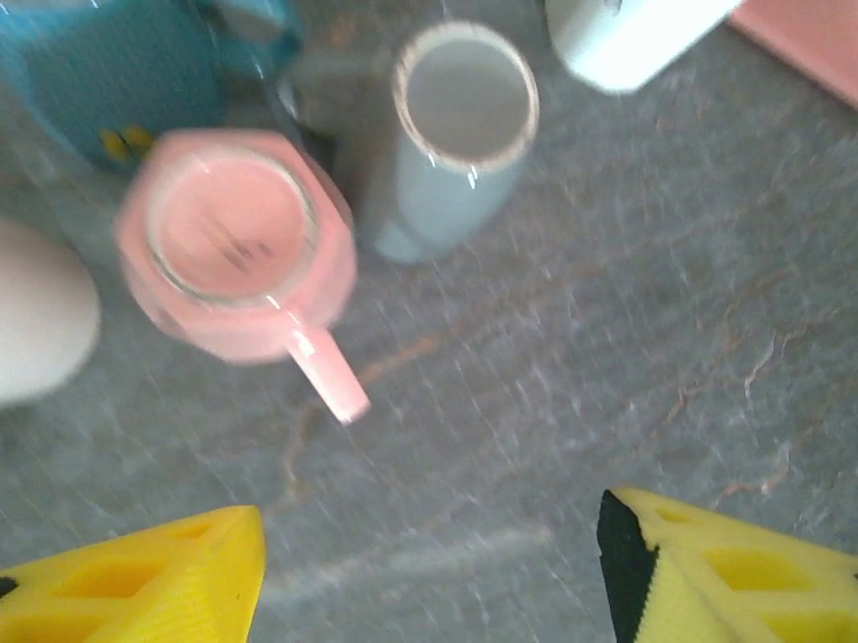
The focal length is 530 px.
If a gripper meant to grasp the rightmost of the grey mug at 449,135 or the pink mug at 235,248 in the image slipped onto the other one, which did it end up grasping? The pink mug
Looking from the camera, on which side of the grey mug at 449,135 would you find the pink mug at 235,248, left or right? Left
